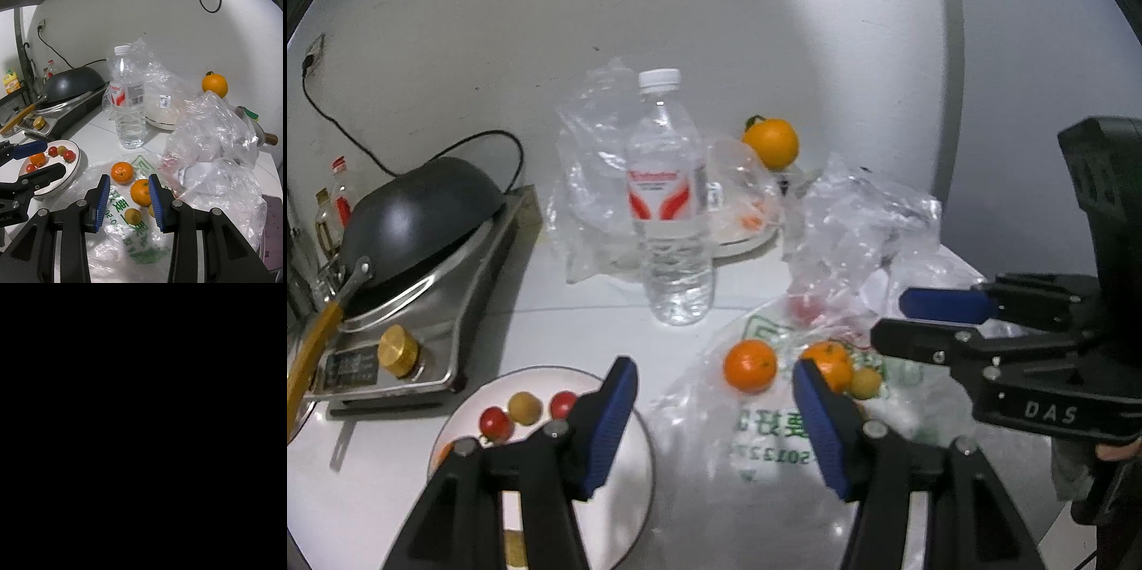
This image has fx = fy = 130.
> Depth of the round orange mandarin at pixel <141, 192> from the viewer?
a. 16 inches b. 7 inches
b
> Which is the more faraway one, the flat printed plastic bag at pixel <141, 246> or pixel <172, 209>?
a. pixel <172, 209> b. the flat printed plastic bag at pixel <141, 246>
b
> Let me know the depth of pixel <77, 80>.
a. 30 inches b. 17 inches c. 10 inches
b
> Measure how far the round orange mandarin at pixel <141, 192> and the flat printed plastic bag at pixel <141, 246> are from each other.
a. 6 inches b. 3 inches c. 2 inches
b
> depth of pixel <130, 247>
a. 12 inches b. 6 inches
b
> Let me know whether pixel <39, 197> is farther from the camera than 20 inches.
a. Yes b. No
b
